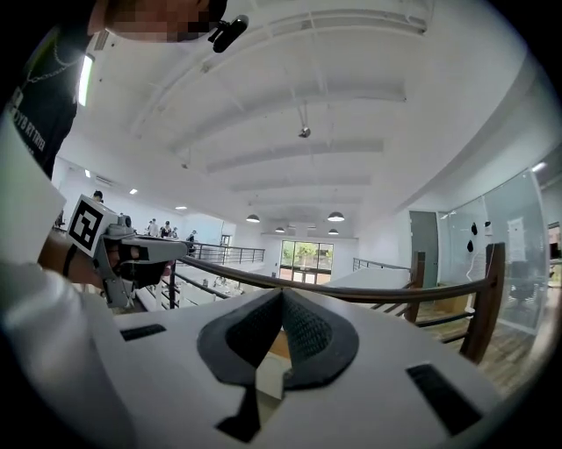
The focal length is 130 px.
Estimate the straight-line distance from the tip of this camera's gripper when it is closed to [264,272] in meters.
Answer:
6.953

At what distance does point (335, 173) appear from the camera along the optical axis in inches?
157.27

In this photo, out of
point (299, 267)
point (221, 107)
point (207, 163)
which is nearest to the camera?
point (221, 107)

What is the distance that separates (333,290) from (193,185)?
5.917 metres

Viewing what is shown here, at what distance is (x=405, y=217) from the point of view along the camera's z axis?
8.629 feet

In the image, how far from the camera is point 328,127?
246.6 centimetres

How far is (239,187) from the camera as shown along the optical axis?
5.450 m

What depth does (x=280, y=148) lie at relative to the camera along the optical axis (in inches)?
130.99

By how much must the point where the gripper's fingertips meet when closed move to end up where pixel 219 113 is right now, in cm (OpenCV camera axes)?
(-131.9, -240.8, 207.7)

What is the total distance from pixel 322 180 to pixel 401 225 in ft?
9.365

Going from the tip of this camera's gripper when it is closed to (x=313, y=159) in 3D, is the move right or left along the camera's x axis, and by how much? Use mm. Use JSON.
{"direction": "right", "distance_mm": 845}

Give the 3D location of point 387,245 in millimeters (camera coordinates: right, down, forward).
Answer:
(2951, 595, 3121)

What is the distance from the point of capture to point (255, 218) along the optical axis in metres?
4.972

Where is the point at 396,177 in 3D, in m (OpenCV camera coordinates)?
(2.402, -0.978, 2.198)

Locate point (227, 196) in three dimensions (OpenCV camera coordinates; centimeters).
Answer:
(-244.5, -121.9, 565.0)

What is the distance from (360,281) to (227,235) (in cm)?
557.8

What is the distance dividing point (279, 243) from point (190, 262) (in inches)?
234.22

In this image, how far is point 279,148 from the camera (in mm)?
3327

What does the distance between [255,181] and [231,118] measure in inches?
108.45

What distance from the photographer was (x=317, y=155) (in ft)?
10.947

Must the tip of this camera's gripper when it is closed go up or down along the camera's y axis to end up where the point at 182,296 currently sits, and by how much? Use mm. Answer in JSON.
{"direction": "down", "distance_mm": 545}

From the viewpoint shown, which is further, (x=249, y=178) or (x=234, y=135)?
(x=249, y=178)

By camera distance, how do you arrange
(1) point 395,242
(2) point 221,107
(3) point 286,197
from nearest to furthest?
(2) point 221,107, (1) point 395,242, (3) point 286,197

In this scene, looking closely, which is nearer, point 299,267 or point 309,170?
point 309,170

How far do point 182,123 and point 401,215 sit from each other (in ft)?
19.200

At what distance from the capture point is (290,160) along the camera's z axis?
3.697 m

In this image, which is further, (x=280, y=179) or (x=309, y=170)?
(x=280, y=179)
